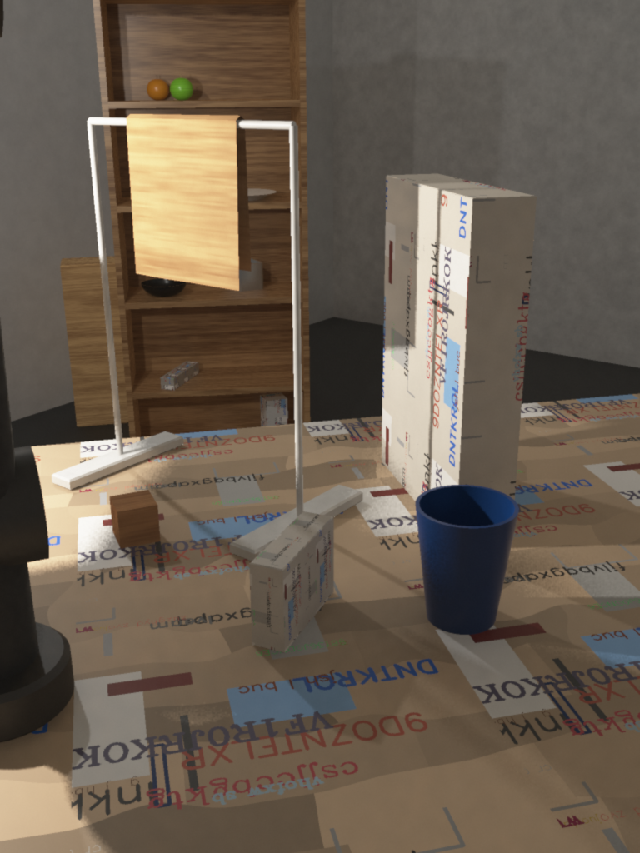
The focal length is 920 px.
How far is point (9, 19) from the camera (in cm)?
304.2
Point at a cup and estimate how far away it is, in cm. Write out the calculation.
Location: (464, 554)
Edge pixels: (467, 485), (467, 634)
Span in the image = 634 - 485 = 149 px
Real span ~ 11.3 cm
Distance = focal length * real span / span in the image = 920 * 11.3 / 149 = 69.8 cm
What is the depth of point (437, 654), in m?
0.67
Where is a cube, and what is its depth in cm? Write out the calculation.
Location: (135, 519)
Edge pixels: (130, 492), (139, 545)
Span in the image = sqrt((139 - 130)**2 + (545 - 492)**2) = 54 px
Real span ~ 4.9 cm
Distance = focal length * real span / span in the image = 920 * 4.9 / 54 = 83.5 cm
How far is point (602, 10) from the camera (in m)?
3.63
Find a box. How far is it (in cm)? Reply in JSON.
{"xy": [454, 331], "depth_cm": 76.9}
